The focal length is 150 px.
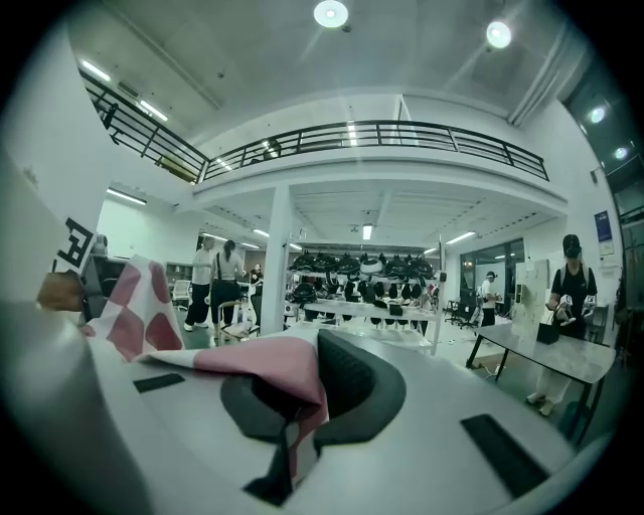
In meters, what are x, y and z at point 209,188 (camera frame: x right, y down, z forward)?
(-2.192, -1.313, 2.535)

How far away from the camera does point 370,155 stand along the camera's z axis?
1.642 meters

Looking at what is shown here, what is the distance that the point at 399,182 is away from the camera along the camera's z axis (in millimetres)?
1670

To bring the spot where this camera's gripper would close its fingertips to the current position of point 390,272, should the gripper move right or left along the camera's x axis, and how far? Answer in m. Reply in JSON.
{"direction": "right", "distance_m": 0.824}

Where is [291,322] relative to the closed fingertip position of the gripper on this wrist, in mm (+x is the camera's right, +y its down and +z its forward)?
(-498, 1180, 2484)

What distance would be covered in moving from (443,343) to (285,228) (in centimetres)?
405.3

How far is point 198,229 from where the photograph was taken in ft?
13.018

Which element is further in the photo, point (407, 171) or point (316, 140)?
point (316, 140)

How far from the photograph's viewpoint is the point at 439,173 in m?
1.480

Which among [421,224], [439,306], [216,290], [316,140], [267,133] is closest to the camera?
[439,306]

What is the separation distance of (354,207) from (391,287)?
1.791 meters

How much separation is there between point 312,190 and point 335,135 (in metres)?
1.131

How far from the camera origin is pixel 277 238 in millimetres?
1925

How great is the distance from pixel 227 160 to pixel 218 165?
15.02 inches

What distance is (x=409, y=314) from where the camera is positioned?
152.7 centimetres

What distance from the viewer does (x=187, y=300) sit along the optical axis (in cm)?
333.5

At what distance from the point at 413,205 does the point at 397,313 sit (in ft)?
7.135

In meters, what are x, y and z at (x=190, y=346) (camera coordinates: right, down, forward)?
(-1.747, 1.259, 1.511)

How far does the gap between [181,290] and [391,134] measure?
5631 millimetres

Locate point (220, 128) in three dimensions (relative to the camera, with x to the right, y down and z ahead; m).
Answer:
(-2.758, -3.533, 3.092)

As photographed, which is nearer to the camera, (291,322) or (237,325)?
(237,325)

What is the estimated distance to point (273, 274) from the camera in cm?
187.4

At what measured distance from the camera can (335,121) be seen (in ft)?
13.445

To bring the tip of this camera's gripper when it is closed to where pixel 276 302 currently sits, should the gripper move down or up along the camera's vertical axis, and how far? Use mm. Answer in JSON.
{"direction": "down", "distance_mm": 552}

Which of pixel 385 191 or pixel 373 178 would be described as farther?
pixel 385 191

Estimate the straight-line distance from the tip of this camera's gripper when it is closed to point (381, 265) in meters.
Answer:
1.814

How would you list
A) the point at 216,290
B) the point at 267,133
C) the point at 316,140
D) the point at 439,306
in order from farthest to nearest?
1. the point at 267,133
2. the point at 316,140
3. the point at 216,290
4. the point at 439,306
